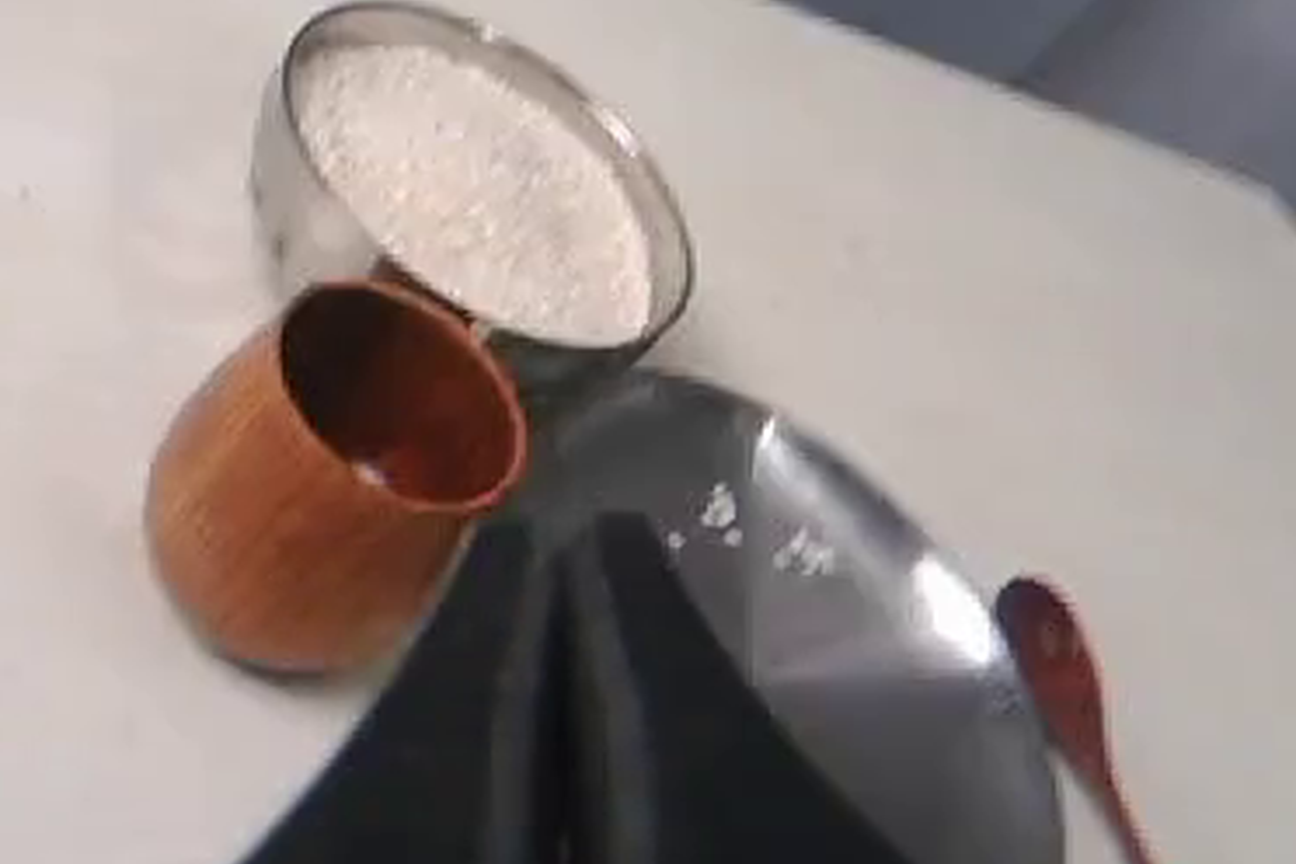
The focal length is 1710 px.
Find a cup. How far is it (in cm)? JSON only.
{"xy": [329, 472], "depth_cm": 35.9}
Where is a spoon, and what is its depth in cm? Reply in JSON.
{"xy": [1102, 771], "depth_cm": 56.4}
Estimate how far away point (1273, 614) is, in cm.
71.4
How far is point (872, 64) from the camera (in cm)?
88.5
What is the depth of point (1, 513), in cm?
39.8
